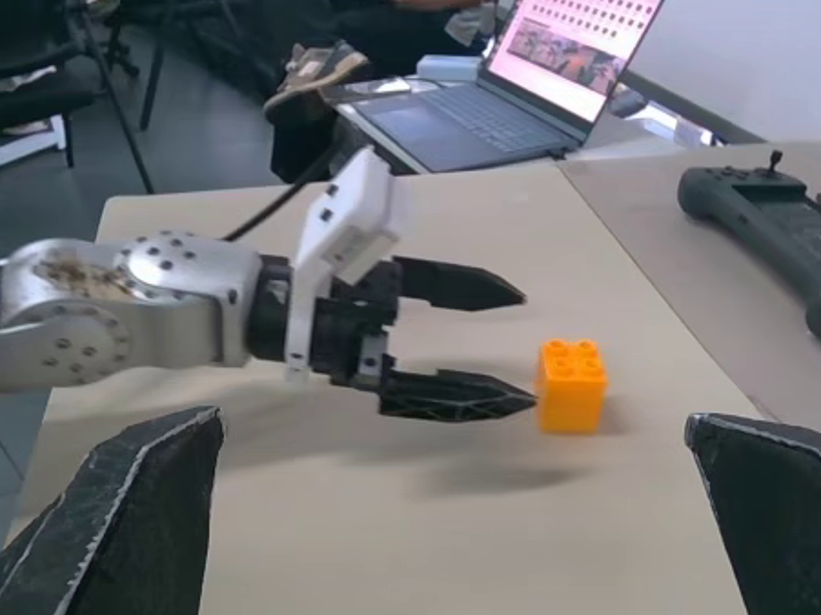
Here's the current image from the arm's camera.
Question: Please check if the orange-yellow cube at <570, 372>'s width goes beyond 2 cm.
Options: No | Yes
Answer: Yes

